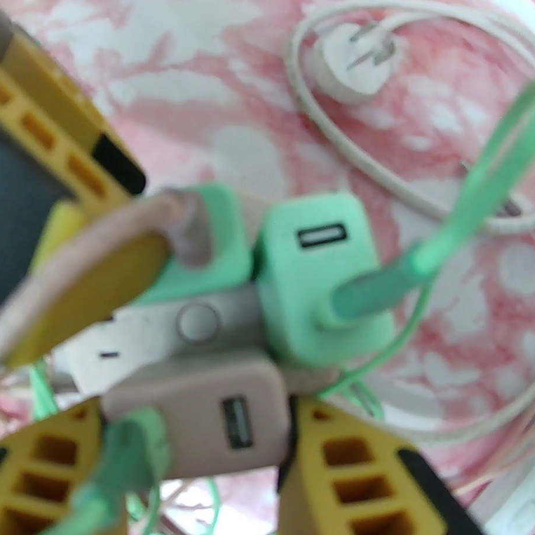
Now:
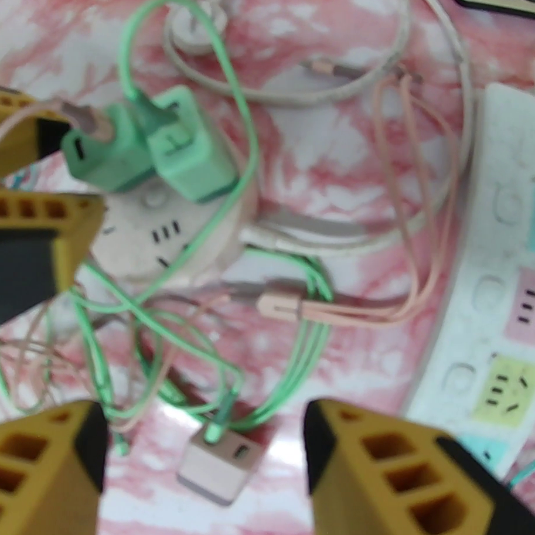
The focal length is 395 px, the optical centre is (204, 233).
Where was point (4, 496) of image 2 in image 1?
on the gripper
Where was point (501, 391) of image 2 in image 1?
out of view
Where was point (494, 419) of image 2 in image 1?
out of view
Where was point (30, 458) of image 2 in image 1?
on the gripper
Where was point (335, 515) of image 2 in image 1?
on the gripper
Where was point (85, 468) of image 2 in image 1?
on the gripper
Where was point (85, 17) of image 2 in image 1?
out of view
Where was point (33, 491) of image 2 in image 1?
on the gripper
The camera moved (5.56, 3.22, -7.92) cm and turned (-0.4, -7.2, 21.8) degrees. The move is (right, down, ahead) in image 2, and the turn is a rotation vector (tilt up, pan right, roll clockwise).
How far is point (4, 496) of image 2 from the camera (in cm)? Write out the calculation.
In image 1: it moves with the camera, so can't triangulate
Estimated depth ≈ 4.6 cm
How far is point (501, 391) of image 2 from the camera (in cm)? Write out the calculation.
In image 1: out of view, so can't triangulate
Estimated depth ≈ 12.8 cm
